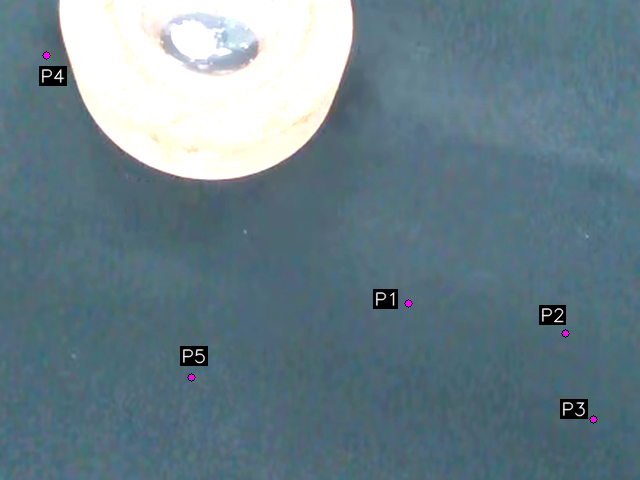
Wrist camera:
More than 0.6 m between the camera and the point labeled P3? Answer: no
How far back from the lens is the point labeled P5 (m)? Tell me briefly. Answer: Approximately 0.245 m.
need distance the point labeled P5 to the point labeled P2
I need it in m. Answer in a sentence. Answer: It's about 0.109 m.
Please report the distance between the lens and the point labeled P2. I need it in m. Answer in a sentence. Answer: The point labeled P2 sits about 0.264 m away.
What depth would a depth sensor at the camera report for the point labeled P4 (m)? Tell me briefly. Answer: Maybe 0.262 m.
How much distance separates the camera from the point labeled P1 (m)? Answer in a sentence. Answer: I'd estimate 0.259 m.
